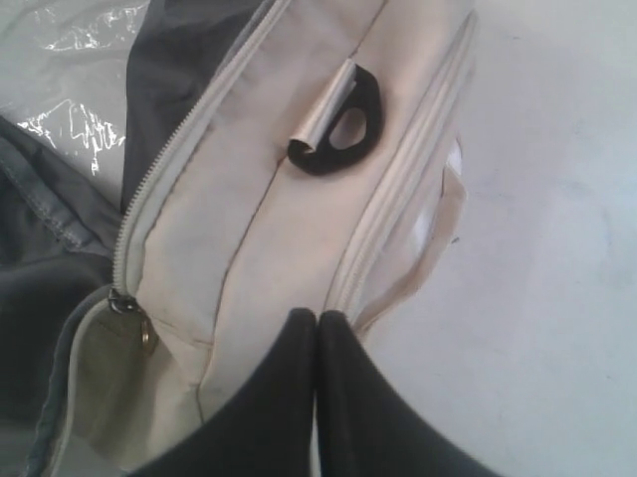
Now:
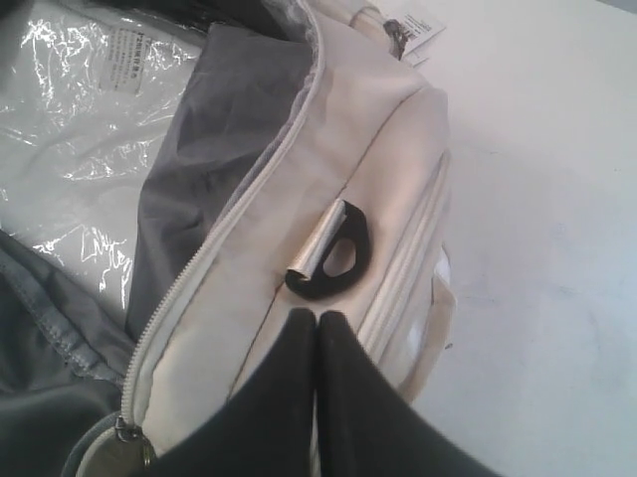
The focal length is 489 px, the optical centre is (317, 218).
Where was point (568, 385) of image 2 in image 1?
[575, 279]
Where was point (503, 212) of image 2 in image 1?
[523, 102]
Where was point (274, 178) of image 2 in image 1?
[275, 35]
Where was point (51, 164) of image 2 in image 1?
[30, 33]
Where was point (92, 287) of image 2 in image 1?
[83, 168]
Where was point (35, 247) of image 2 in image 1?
[20, 124]
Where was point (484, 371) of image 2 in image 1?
[489, 264]
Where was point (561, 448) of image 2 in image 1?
[562, 339]
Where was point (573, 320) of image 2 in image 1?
[586, 216]
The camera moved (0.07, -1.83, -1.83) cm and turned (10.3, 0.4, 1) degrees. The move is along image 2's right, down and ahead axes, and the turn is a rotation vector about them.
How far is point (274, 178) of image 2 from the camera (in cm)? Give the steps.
Same point in image 1: (275, 35)
Lens distortion: small
Without the rotation = (275, 35) rotated by (-10.3, -0.4, -1) degrees = (271, 131)
Disparity in y = 131 − 178 = -47 px
Pixels from centre = 131 − 218 = -87 px
Depth = (focal length × move down − pixels from centre × move ahead) / disparity = (489 × (-1.83) − (-87) × (-1.83)) / (-47) = (-894.87 − 159.21) / (-47) = -1054.08 / (-47) = 22.4 cm
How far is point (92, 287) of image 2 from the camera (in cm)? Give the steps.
Same point in image 1: (83, 168)
Lens distortion: small
Without the rotation = (83, 168) rotated by (-10.3, -0.4, -1) degrees = (79, 260)
Disparity in y = 260 − 287 = -27 px
Pixels from centre = 260 − 218 = 42 px
Depth = (focal length × move down − pixels from centre × move ahead) / disparity = (489 × (-1.83) − 42 × (-1.83)) / (-27) = (-894.87 − (-76.86)) / (-27) = -818.01 / (-27) = 30.3 cm
